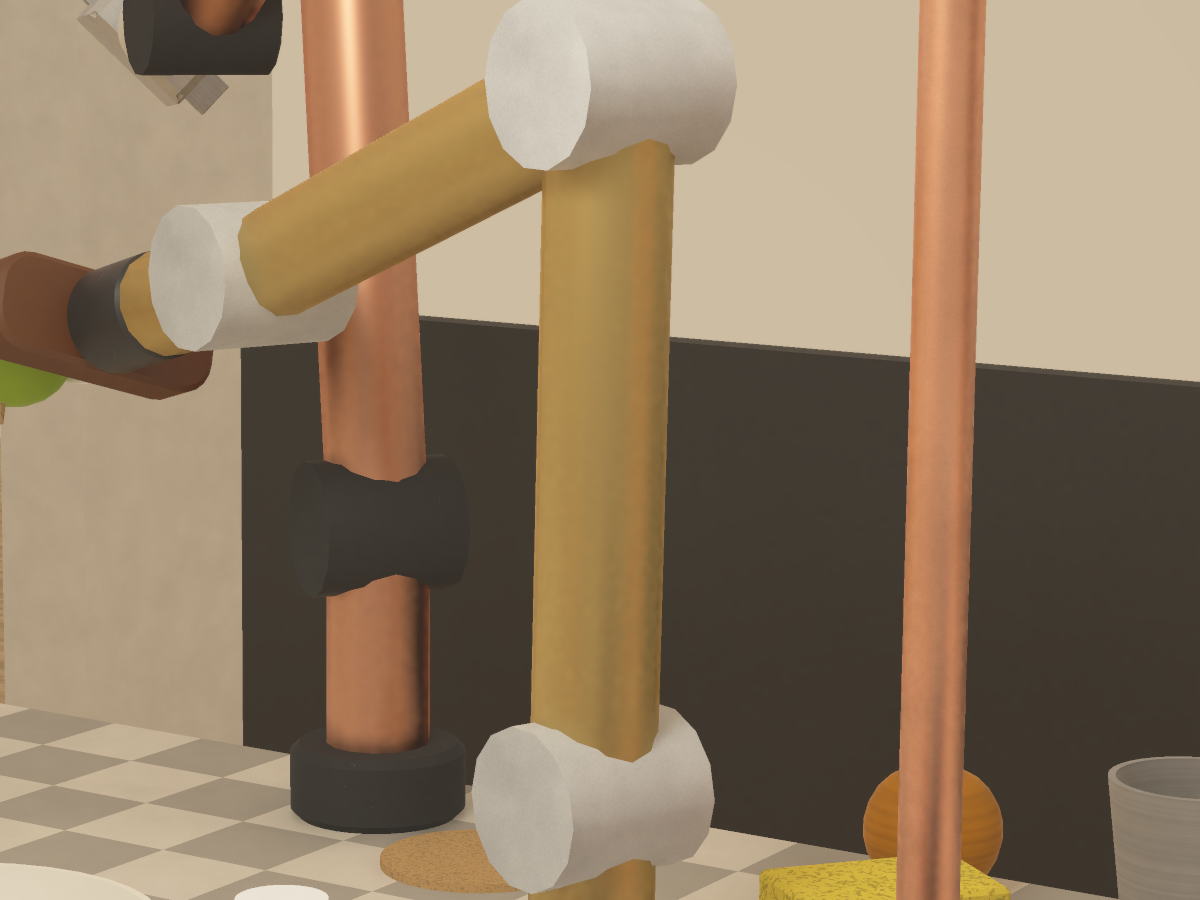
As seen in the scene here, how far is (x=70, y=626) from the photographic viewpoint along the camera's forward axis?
3941 millimetres

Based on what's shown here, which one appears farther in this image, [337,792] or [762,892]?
[337,792]

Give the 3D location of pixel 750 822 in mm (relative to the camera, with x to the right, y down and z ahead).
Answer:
(85, 210, 1840)

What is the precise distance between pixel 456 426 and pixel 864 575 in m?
0.277

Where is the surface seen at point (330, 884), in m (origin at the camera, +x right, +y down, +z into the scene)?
(-0.118, 0.190, 1.427)

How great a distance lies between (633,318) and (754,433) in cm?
64.0

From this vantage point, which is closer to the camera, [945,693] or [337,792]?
[945,693]

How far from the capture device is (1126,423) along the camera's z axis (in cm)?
168.9

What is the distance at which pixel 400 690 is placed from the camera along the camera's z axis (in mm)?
1515

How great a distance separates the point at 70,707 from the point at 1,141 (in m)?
0.689

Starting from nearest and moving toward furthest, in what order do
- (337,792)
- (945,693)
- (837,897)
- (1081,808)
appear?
(945,693) < (837,897) < (337,792) < (1081,808)

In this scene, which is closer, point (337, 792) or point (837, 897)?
point (837, 897)

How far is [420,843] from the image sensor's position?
1.479m

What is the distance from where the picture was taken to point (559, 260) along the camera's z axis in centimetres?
117.3

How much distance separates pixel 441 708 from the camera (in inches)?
76.58

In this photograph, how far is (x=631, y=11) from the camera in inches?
45.65

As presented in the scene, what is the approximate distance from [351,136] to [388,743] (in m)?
0.282

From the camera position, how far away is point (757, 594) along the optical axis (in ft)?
5.969

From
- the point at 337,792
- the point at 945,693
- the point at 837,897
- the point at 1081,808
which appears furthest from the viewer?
the point at 1081,808

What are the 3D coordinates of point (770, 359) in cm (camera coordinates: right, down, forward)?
(9.4, -5.0, 179.6)

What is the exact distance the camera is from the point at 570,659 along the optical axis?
119.4 centimetres

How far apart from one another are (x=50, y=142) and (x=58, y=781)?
2359 mm

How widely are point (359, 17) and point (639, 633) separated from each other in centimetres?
42.2
